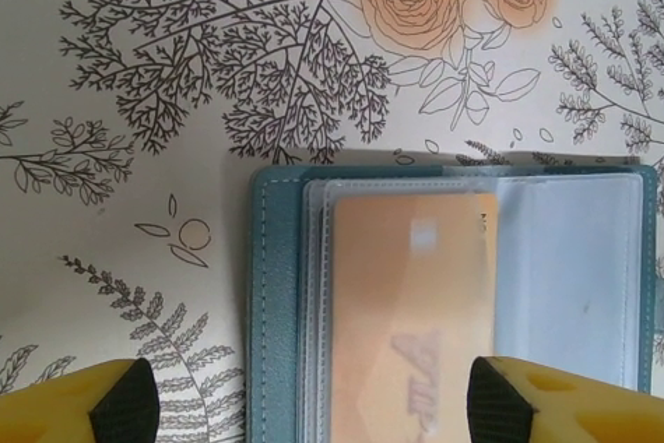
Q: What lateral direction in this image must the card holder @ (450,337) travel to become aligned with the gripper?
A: Left
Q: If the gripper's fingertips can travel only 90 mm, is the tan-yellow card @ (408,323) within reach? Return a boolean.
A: True
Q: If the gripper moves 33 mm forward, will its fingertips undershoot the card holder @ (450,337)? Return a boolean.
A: True
